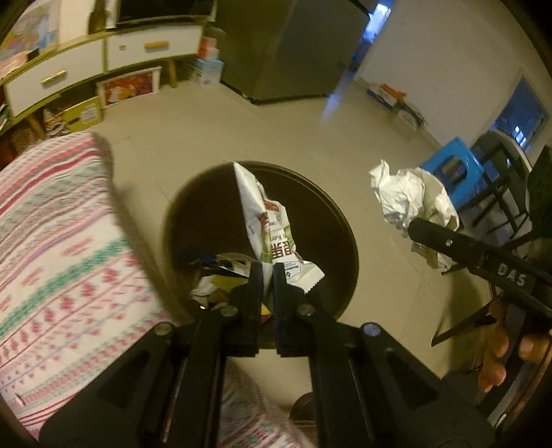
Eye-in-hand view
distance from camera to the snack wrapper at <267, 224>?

13 cm

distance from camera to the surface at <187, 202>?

25 cm

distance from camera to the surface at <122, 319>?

13 cm

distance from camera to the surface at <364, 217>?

76 cm

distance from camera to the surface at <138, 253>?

18 cm

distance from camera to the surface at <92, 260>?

15 cm

